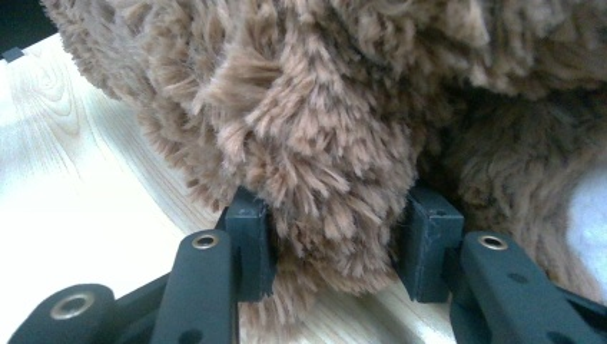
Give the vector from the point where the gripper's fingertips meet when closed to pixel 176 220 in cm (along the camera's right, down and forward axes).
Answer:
(-7.2, 1.8, 4.3)

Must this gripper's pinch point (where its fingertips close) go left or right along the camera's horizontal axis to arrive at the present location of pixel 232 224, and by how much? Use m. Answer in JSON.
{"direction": "left", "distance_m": 0.025}

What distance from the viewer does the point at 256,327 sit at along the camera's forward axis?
9.1cm

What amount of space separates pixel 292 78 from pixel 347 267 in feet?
0.159

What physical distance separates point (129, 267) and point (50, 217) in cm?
7.6

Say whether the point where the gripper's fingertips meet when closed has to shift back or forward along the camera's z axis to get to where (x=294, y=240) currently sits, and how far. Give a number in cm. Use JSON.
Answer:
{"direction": "back", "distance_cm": 3.4}

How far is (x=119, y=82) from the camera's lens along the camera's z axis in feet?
0.477

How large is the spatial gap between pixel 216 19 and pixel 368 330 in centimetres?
10.4

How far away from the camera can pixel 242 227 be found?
0.073 m

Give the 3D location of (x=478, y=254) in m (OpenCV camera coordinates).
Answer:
(0.036, 0.017, 0.064)

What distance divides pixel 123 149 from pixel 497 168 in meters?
0.210

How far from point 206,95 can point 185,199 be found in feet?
0.328

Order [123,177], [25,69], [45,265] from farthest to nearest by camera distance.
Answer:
[25,69] > [123,177] > [45,265]

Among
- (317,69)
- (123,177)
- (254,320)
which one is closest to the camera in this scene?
(317,69)

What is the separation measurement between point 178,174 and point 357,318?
123 millimetres

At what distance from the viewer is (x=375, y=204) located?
7.5 cm

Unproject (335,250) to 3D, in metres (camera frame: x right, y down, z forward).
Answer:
(0.008, 0.020, 0.078)

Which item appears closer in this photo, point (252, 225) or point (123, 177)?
point (252, 225)

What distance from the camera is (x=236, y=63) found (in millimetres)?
70

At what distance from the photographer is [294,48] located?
0.067 metres

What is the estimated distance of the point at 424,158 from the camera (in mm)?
85

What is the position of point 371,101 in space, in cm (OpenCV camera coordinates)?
(1.5, -1.6, 6.9)

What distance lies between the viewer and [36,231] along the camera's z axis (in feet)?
0.566

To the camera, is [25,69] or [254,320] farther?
[25,69]

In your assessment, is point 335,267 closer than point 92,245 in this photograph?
Yes

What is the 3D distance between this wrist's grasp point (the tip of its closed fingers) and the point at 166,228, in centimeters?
8.9

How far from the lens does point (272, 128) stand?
0.229 feet
